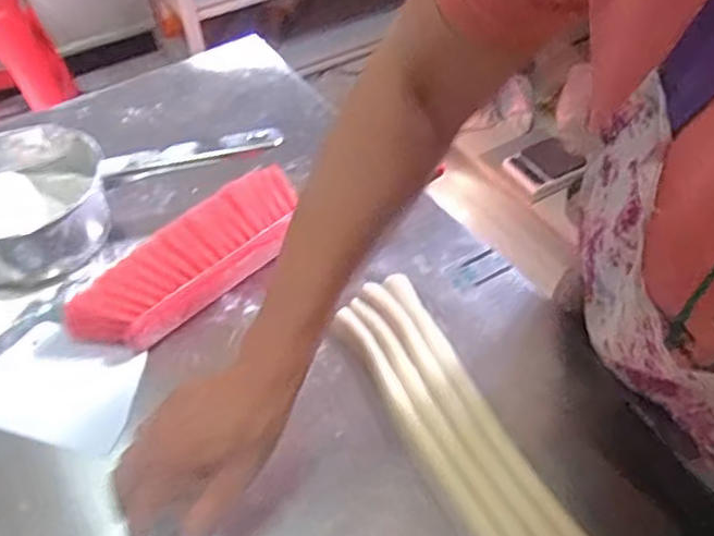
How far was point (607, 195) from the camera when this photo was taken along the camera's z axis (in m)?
0.296

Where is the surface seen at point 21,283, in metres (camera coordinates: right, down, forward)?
(-0.325, 0.015, 0.625)

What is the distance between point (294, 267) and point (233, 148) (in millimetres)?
270

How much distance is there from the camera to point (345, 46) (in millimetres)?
2498

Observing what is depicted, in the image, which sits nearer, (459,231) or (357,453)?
(357,453)

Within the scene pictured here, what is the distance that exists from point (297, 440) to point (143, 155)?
31.9cm

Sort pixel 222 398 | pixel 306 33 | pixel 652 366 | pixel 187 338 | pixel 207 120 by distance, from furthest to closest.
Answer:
pixel 306 33 → pixel 207 120 → pixel 187 338 → pixel 222 398 → pixel 652 366

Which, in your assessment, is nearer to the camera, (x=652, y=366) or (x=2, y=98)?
(x=652, y=366)

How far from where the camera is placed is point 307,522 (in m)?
0.470

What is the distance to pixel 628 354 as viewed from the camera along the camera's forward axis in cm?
26.0

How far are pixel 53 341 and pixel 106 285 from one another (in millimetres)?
78

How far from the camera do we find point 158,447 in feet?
1.365

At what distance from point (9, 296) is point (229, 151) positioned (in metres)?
0.255

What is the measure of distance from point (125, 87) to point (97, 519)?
0.594m

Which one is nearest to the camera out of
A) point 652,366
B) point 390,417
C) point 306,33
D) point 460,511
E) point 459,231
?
point 652,366

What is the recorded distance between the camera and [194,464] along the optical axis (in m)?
0.404

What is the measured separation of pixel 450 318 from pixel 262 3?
1951mm

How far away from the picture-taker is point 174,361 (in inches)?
22.43

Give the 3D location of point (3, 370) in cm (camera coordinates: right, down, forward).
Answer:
(-31.5, 9.2, 57.6)

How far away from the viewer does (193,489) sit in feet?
1.316

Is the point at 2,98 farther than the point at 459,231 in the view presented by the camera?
Yes

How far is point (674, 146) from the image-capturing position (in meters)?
0.249

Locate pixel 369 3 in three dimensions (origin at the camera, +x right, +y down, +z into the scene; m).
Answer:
(0.047, -1.005, 2.487)
